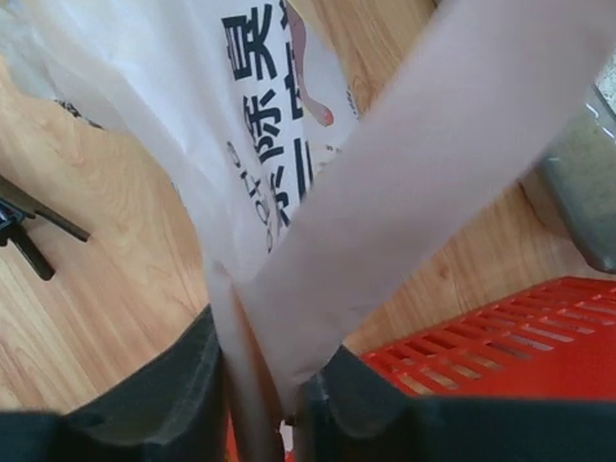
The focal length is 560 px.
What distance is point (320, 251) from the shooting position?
3.50 inches

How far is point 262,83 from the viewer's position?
0.169 m

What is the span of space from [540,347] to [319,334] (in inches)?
11.35

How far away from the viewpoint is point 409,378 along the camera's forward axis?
1.145 feet

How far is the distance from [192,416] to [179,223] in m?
0.304

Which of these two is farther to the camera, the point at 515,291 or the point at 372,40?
the point at 515,291

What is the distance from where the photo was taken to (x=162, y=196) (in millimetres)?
361

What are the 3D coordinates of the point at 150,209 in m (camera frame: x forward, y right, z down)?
(0.359, -0.104, -0.014)

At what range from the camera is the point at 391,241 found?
0.084 metres

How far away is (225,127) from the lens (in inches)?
5.14

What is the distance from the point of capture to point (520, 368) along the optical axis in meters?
0.321

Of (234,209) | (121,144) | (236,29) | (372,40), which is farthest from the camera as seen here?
(372,40)

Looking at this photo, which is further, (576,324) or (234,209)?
(576,324)

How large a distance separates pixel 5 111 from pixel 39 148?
28 mm

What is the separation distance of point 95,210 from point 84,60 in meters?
0.256

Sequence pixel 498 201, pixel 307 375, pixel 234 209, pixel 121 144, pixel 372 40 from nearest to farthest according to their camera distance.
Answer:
pixel 307 375 < pixel 234 209 < pixel 121 144 < pixel 372 40 < pixel 498 201

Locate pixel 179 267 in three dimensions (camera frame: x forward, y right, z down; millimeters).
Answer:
(370, -88, 25)

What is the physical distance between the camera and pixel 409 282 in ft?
1.405

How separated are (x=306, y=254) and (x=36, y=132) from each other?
0.301 metres

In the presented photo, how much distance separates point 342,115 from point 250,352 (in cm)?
20.5

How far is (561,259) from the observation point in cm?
46.7

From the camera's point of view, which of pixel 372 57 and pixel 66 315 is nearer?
pixel 66 315

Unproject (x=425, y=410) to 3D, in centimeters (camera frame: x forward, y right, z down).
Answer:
(3.4, 0.7, 1.1)
